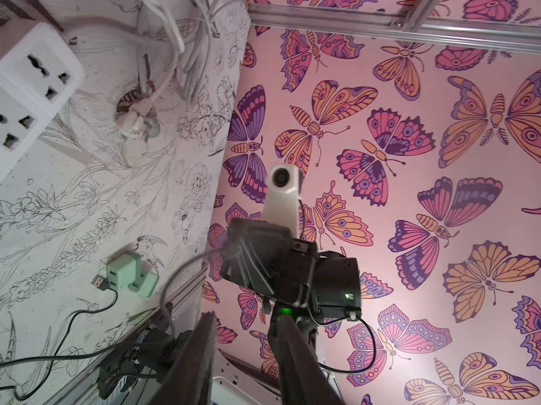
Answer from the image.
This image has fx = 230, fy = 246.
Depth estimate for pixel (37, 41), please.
approx. 16.1 cm

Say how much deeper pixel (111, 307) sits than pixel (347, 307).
approx. 6.7 cm

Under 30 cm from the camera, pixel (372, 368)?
no

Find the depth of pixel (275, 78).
approx. 66.5 cm

